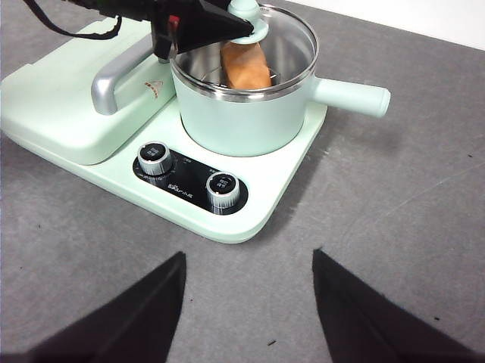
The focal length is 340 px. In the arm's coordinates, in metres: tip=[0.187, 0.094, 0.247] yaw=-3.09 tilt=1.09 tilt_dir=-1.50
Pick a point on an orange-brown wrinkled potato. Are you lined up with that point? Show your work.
Orange-brown wrinkled potato: at (245, 66)
Spot straight below the gripper: below the picture
Gap right in the picture ≈ -0.006 m
Gap up in the picture ≈ 0.265 m
Picture right, in the arm's axes = (cos(yaw), sin(yaw)) = (cos(-3.09), sin(-3.09)) = (-0.999, -0.052)
Picture up, in the arm's axes = (-sin(yaw), cos(yaw)) = (0.052, -0.999)
Move = gap right * picture right + gap up * picture up = -0.006 * (-0.999, -0.052) + 0.265 * (0.052, -0.999) = (0.020, -0.264) m
Target = tip + move = (0.187, 0.094) + (0.020, -0.264) = (0.207, -0.170) m
Distance to move = sqrt(0.020^2 + (-0.264)^2) = 0.265 m
Lined up (within 0.02 m)? 0.265 >= 0.02, so no
